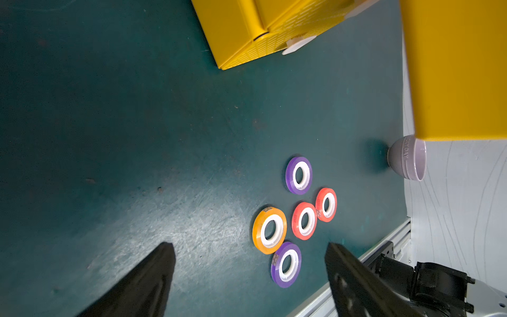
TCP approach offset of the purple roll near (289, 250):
4.0 in.
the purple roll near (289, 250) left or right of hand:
Right.
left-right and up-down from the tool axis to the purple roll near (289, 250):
Right 2.1 in / down 5.3 in.
